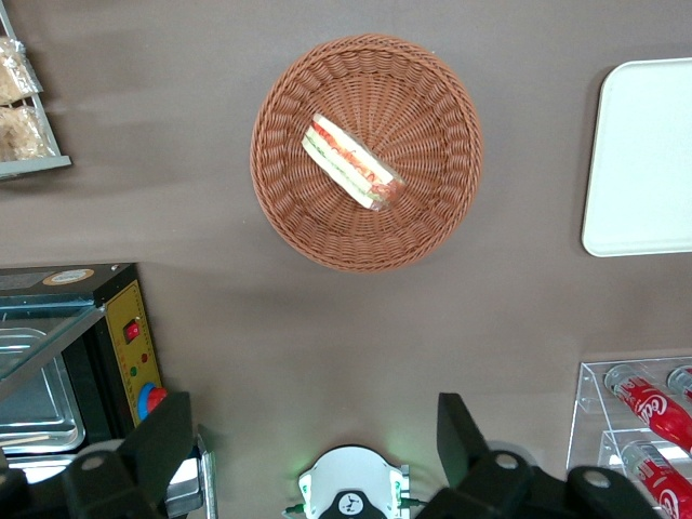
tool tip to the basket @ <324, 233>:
44 cm
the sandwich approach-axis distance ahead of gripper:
34 cm
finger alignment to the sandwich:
1 cm to the right, 12 cm up
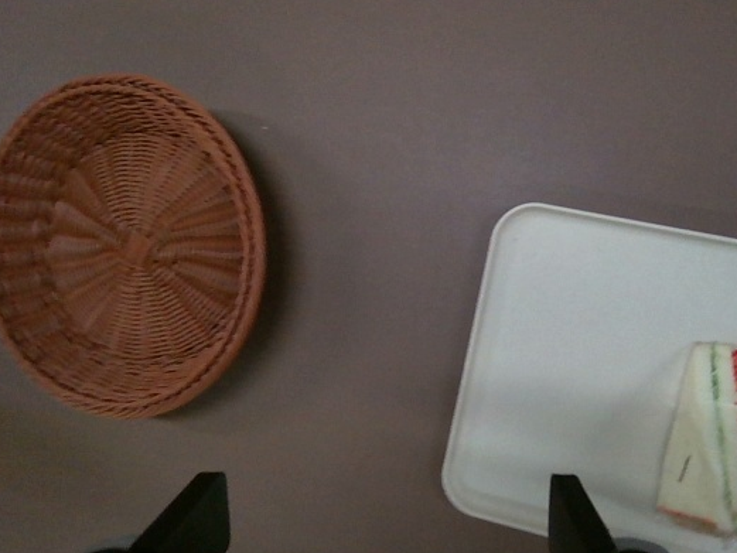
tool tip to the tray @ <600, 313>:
32 cm
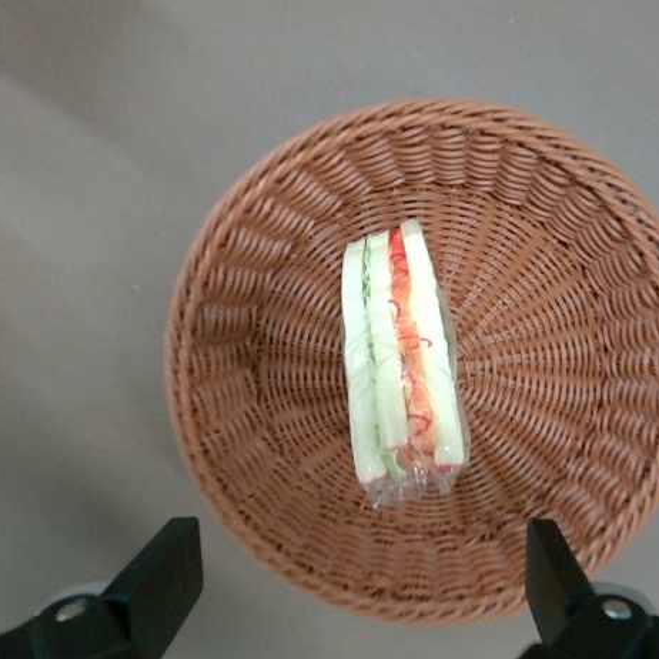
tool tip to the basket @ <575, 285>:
22 cm
